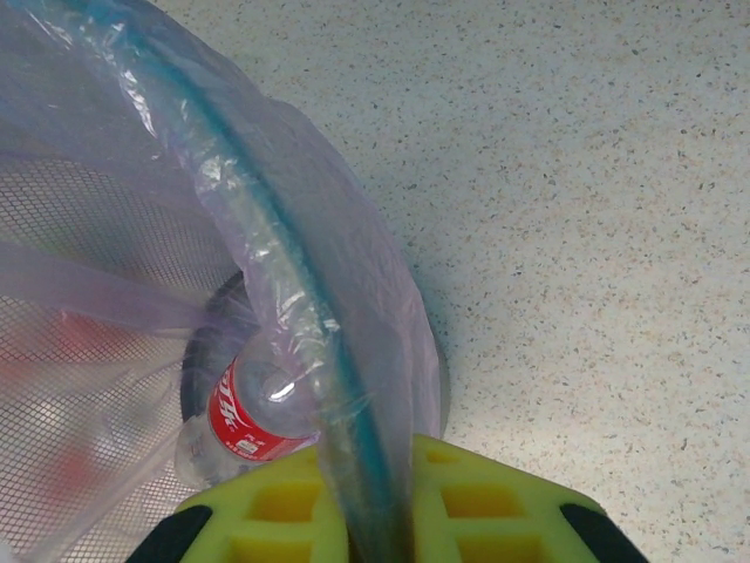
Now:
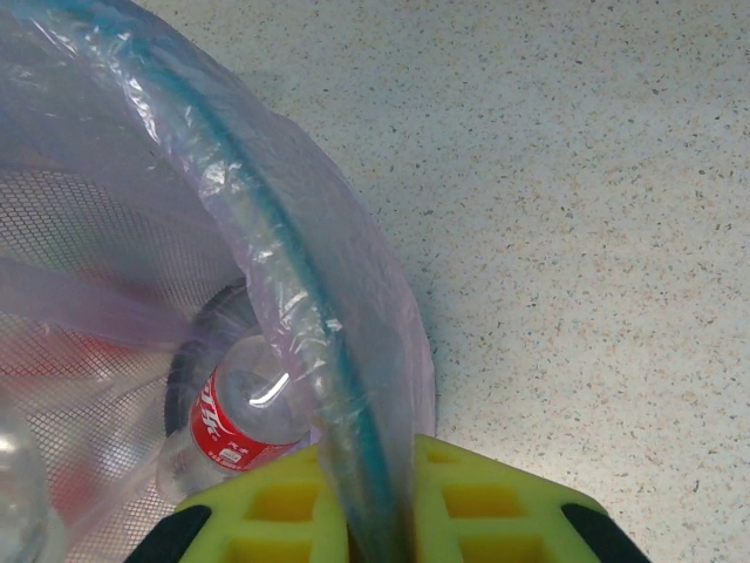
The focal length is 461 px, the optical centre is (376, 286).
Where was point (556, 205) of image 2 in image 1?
[538, 173]
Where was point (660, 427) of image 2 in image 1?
[647, 388]
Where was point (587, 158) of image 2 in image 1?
[568, 124]
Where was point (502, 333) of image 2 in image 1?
[488, 303]
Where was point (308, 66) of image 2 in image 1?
[288, 46]
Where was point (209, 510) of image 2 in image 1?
on the gripper
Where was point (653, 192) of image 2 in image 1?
[635, 155]
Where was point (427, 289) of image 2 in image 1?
[413, 262]
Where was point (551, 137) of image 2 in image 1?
[531, 105]
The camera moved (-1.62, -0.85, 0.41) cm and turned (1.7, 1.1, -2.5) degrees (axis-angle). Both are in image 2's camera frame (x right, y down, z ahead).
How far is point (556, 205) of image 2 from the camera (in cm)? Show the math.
Same point in image 1: (538, 173)
Lens distortion: small
Without the rotation = (538, 173) rotated by (-1.7, -1.1, 2.5) degrees = (532, 195)
Shift in x = 532 - 556 = -24 px
Pixels from centre = 532 - 376 = 156 px
Depth = (focal length × move right - pixels from centre × move ahead) / shift = (461 × (-1.62) - 156 × 0.41) / (-24) = (-746.82 - 63.96) / (-24) = -810.78 / (-24) = 33.8 cm
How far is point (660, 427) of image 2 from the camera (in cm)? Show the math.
Same point in image 1: (647, 388)
Lens distortion: small
Without the rotation = (647, 388) rotated by (-1.7, -1.1, 2.5) degrees = (632, 413)
Shift in x = 632 - 660 = -28 px
Pixels from centre = 632 - 376 = 256 px
Depth = (focal length × move right - pixels from centre × move ahead) / shift = (461 × (-1.62) - 256 × 0.41) / (-28) = (-746.82 - 104.96) / (-28) = -851.78 / (-28) = 30.4 cm
